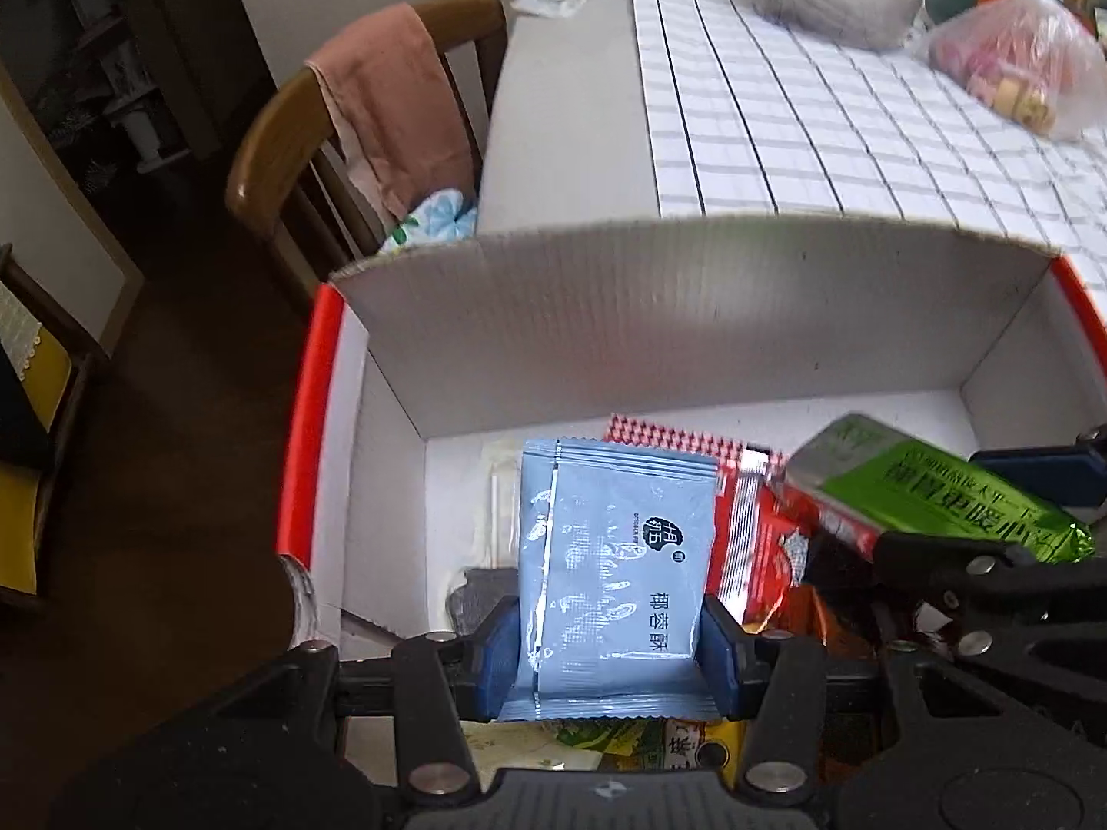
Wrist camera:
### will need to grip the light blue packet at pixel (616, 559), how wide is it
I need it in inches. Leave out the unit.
1.9

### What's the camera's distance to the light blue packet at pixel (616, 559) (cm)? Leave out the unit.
15.0

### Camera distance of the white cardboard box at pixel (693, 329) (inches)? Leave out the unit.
8.4

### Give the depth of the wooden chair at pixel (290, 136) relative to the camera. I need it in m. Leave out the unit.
0.409

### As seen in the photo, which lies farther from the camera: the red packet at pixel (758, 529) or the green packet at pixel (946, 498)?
red packet

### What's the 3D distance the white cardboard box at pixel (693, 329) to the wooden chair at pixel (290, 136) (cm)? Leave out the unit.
46.2

